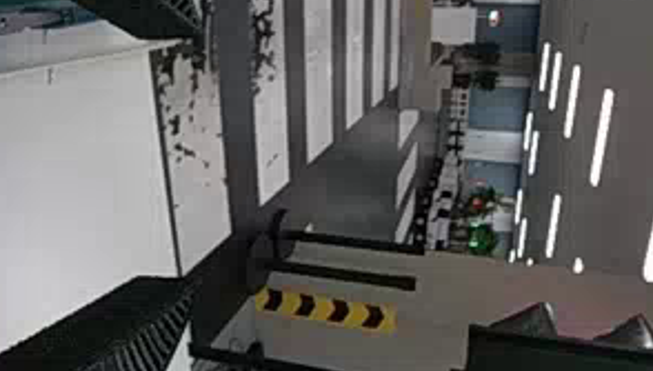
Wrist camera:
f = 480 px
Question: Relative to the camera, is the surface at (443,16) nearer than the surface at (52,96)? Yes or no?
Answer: no

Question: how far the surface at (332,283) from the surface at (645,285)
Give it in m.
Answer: approx. 1.85 m

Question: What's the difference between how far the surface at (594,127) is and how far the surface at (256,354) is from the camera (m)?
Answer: approx. 3.39 m

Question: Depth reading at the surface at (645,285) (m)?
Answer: approx. 2.71 m

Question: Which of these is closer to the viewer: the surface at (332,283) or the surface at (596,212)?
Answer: the surface at (332,283)

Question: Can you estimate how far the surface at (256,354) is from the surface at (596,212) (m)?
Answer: approx. 4.82 m

